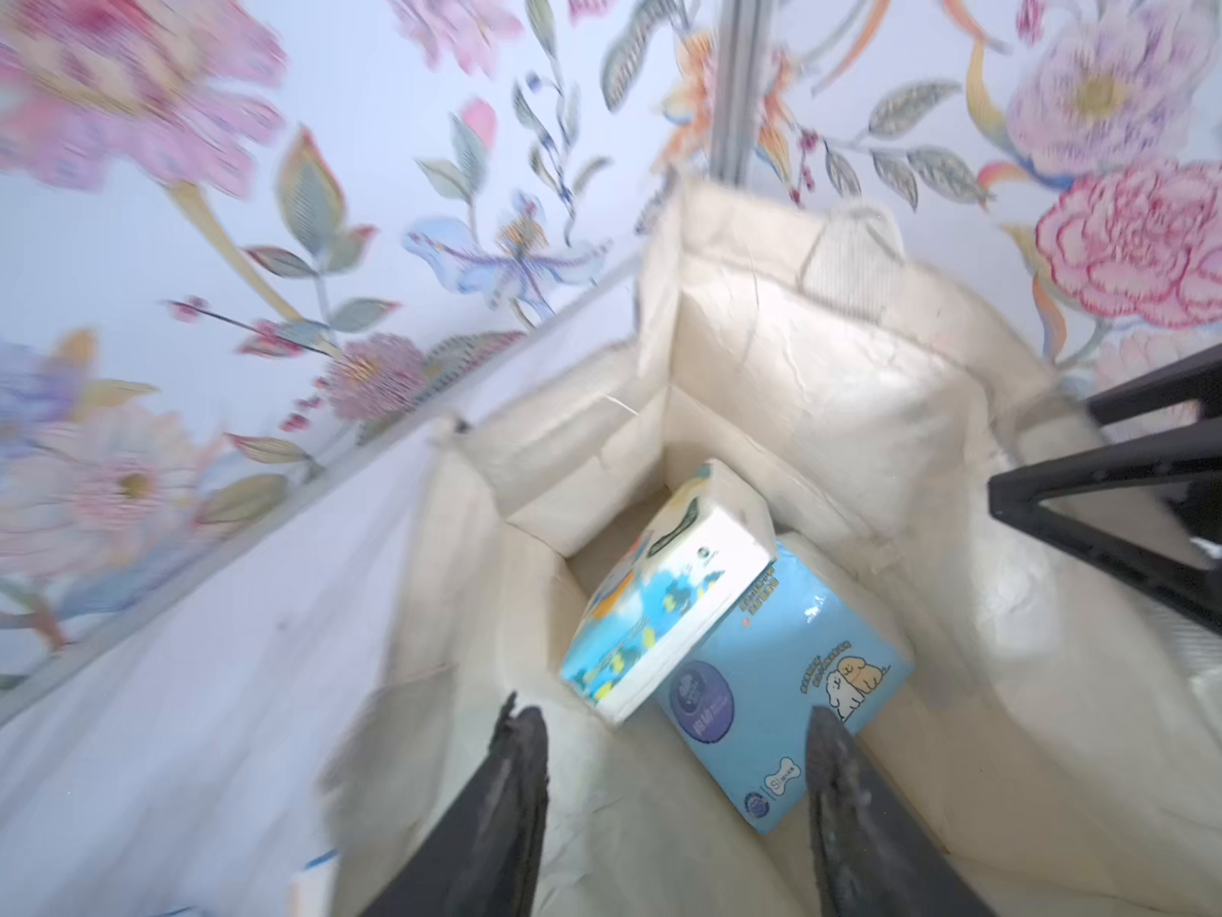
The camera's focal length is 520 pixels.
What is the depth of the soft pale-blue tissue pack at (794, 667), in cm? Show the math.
Actual size ≈ 13.8 cm
Edges: (709, 771), (861, 586)
Size in the image = √((861 - 709)² + (771 - 586)²) = 239 px
Distance from the camera = focal length · actual size / size in the image = 520 · 13.8 / 239 = 30.0 cm
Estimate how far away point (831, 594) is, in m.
0.288
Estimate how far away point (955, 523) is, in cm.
23.2
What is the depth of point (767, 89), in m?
0.570
